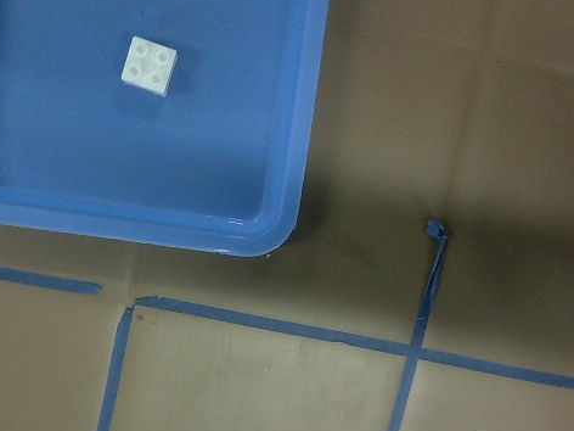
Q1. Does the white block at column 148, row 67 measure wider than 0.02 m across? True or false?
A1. true

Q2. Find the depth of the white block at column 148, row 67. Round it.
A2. 40 cm

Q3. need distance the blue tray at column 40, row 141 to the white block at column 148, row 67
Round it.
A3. 10 cm

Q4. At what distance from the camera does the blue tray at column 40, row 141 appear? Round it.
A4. 42 cm

